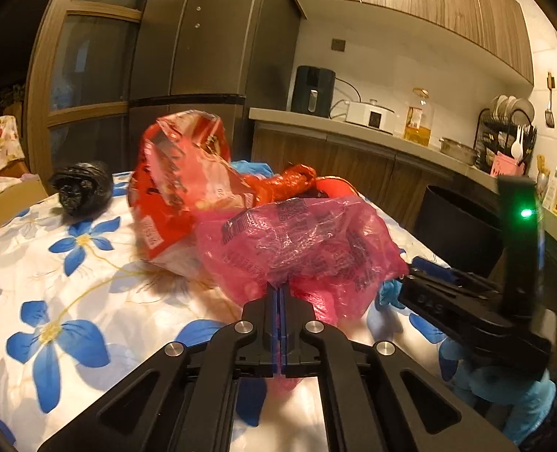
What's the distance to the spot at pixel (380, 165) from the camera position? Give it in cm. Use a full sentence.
Along the camera's viewing axis, the spot at pixel (380, 165) is 84.6 cm out.

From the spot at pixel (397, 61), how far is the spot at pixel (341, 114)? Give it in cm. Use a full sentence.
The real-world distance between the spot at pixel (397, 61) and the spot at pixel (341, 114) is approximately 57.7 cm.

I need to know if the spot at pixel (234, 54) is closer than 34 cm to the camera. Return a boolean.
false

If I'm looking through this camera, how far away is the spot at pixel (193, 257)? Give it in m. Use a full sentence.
The spot at pixel (193, 257) has a depth from the camera of 0.157 m.

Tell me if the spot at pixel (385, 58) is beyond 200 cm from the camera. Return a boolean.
false

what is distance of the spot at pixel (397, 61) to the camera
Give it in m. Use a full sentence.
Seen from the camera, the spot at pixel (397, 61) lies at a depth of 1.007 m.

